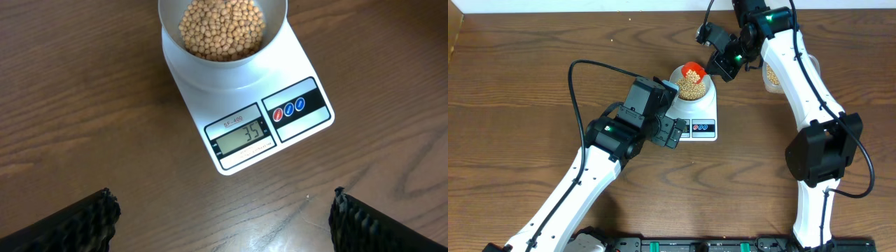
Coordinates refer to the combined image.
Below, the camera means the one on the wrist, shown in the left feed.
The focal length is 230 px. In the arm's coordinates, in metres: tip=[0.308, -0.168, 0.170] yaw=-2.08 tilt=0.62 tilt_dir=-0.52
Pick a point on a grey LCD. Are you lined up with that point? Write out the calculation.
Grey LCD: at (243, 133)
Going straight down, the gripper lands at: (222, 178)
Error right in the picture ≈ 0.023 m
Error up in the picture ≈ 0.051 m
Picture right, in the arm's axes = (cos(yaw), sin(yaw)) = (cos(-2.08), sin(-2.08)) = (-0.487, -0.873)
Picture up, in the arm's axes = (-sin(yaw), cos(yaw)) = (0.873, -0.487)
Move = error right · picture right + error up · picture up = 0.023 · (-0.487, -0.873) + 0.051 · (0.873, -0.487) = (0.033, -0.045) m
New position = tip + move = (0.308, -0.168) + (0.033, -0.045) = (0.341, -0.213) m
Length of the move = √(0.033² + (-0.045)²) = 0.056 m
Lined up (within 0.02 m)? 0.056 ≥ 0.02, so no
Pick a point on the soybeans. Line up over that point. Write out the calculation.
Soybeans: at (223, 28)
Going straight down, the gripper lands at: (222, 178)
Error right in the picture ≈ -0.002 m
Error up in the picture ≈ 0.155 m
Picture right, in the arm's axes = (cos(yaw), sin(yaw)) = (cos(-2.08), sin(-2.08)) = (-0.487, -0.873)
Picture up, in the arm's axes = (-sin(yaw), cos(yaw)) = (0.873, -0.487)
Move = error right · picture right + error up · picture up = -0.002 · (-0.487, -0.873) + 0.155 · (0.873, -0.487) = (0.136, -0.074) m
New position = tip + move = (0.308, -0.168) + (0.136, -0.074) = (0.444, -0.242) m
Length of the move = √(0.136² + (-0.074)²) = 0.155 m
Lined up before moving (within 0.02 m)? 0.155 ≥ 0.02, so no
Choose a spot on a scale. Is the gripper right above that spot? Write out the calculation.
Scale: at (200, 105)
Going straight down, the gripper lands at: (222, 178)
Error right in the picture ≈ -0.027 m
Error up in the picture ≈ 0.081 m
Picture right, in the arm's axes = (cos(yaw), sin(yaw)) = (cos(-2.08), sin(-2.08)) = (-0.487, -0.873)
Picture up, in the arm's axes = (-sin(yaw), cos(yaw)) = (0.873, -0.487)
Move = error right · picture right + error up · picture up = -0.027 · (-0.487, -0.873) + 0.081 · (0.873, -0.487) = (0.084, -0.016) m
New position = tip + move = (0.308, -0.168) + (0.084, -0.016) = (0.392, -0.184) m
Length of the move = √(0.084² + (-0.016)²) = 0.086 m
Lined up (within 0.02 m)? 0.086 ≥ 0.02, so no
